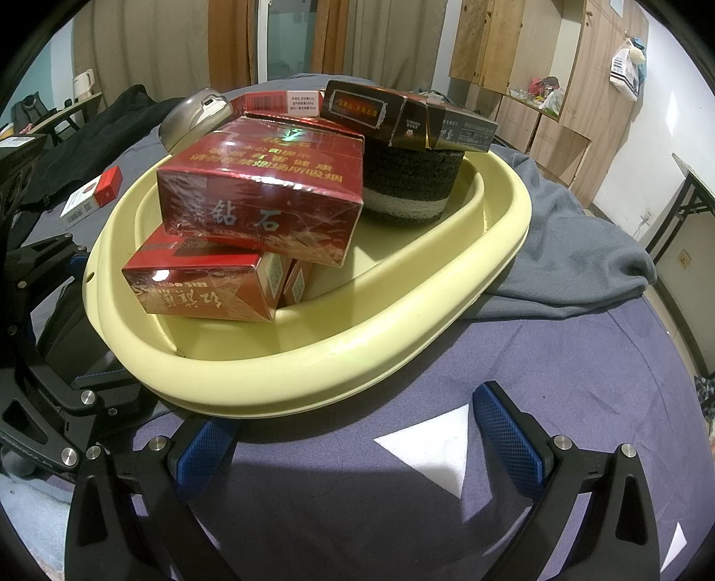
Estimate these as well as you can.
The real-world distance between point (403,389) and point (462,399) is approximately 0.028 m.
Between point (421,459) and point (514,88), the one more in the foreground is point (421,459).
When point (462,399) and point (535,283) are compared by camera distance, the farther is point (535,283).
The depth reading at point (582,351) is 0.125 m.
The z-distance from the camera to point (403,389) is 0.119 m.
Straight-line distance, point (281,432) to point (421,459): 0.060 m.
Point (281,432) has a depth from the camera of 0.105 m.
